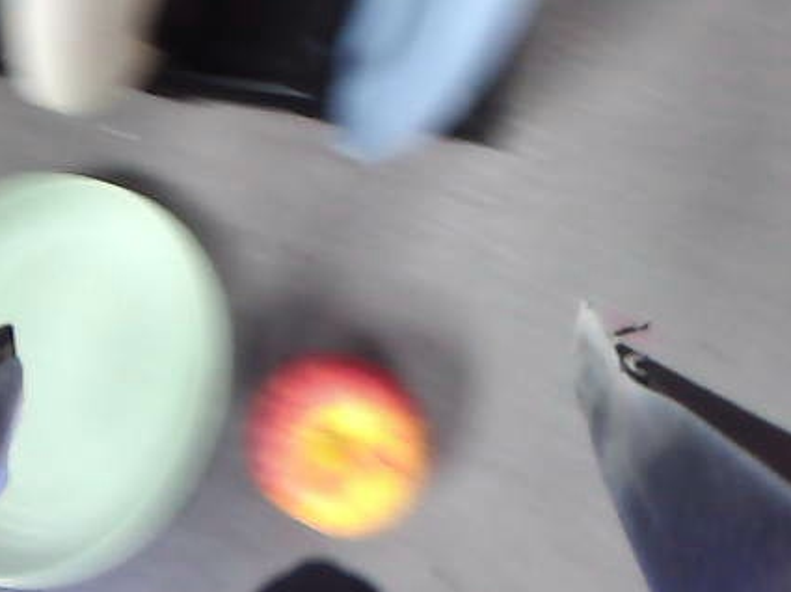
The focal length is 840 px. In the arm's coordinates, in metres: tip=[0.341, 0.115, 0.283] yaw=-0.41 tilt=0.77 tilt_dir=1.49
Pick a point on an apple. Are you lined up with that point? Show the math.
Apple: at (337, 430)
Spot straight below the gripper: (475, 441)
Error right in the image ~ -0.046 m
Error up in the image ~ 0.001 m
Image right, in the arm's axes = (cos(yaw), sin(yaw)) = (cos(-0.41), sin(-0.41)) = (0.917, -0.399)
Image up, in the arm's axes = (-sin(yaw), cos(yaw)) = (0.399, 0.917)
Move = error right * image right + error up * image up = -0.046 * (0.917, -0.399) + 0.001 * (0.399, 0.917) = (-0.042, 0.019) m
New position = tip + move = (0.341, 0.115) + (-0.042, 0.019) = (0.299, 0.134) m
Distance to move = sqrt((-0.042)**2 + 0.019**2) = 0.046 m
Lined up (within 0.02 m)? 0.046 >= 0.02, so no
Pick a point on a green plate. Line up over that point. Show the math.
Green plate: at (107, 287)
Spot straight below the gripper: (475, 441)
Error right in the image ~ -0.184 m
Error up in the image ~ 0.077 m
Image right, in the arm's axes = (cos(yaw), sin(yaw)) = (cos(-0.41), sin(-0.41)) = (0.917, -0.399)
Image up, in the arm's axes = (-sin(yaw), cos(yaw)) = (0.399, 0.917)
Move = error right * image right + error up * image up = -0.184 * (0.917, -0.399) + 0.077 * (0.399, 0.917) = (-0.138, 0.144) m
New position = tip + move = (0.341, 0.115) + (-0.138, 0.144) = (0.203, 0.259) m
Distance to move = sqrt((-0.138)**2 + 0.144**2) = 0.199 m
Lined up before moving (within 0.02 m)? 0.199 >= 0.02, so no
